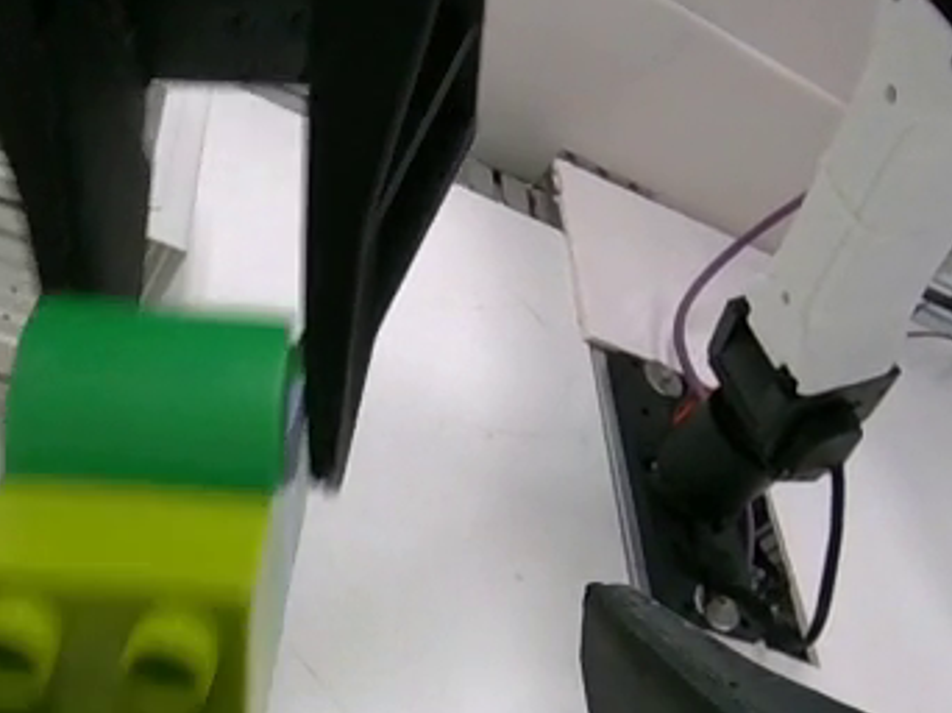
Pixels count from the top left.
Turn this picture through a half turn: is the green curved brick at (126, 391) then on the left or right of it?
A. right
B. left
A
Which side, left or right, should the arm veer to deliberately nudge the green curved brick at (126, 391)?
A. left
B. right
A
